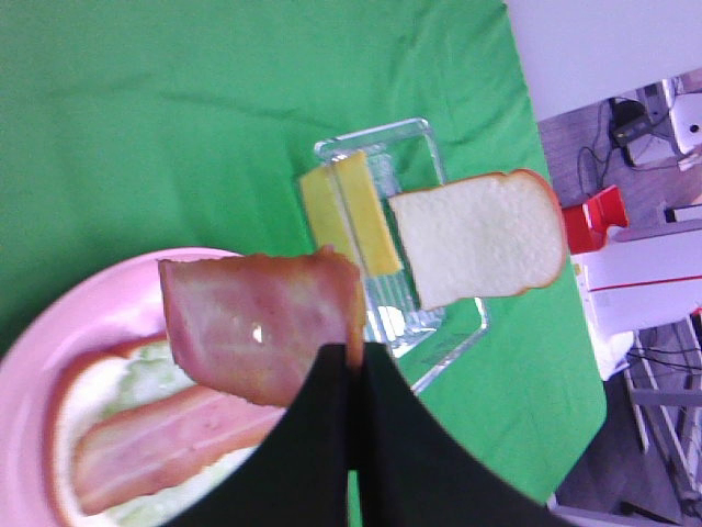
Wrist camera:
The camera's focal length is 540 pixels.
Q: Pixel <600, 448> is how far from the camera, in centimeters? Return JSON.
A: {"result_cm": 238.6}
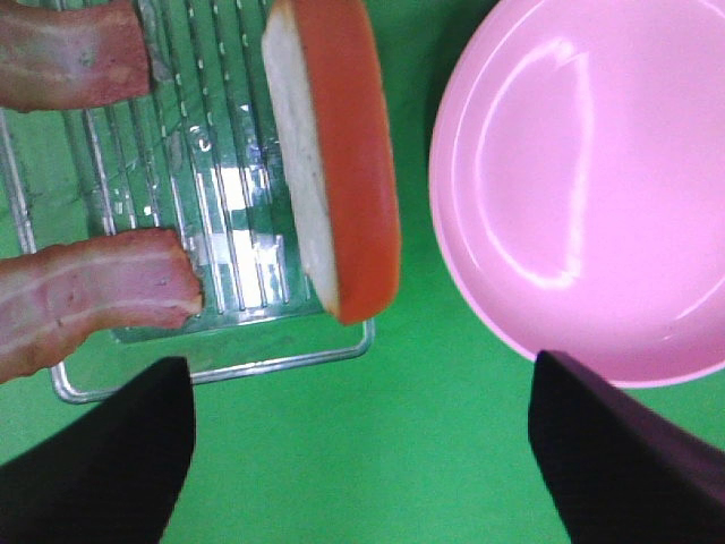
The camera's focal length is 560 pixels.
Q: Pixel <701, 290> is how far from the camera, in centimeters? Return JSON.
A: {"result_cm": 29.2}
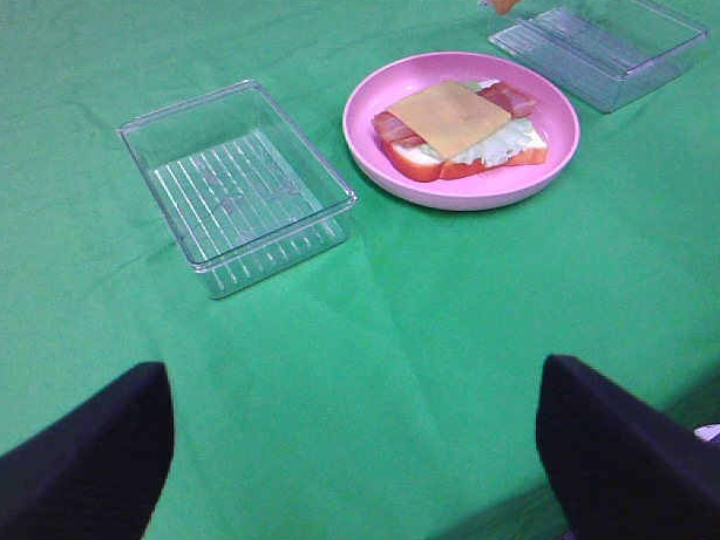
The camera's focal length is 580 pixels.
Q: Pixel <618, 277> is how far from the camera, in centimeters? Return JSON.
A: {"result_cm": 44.6}
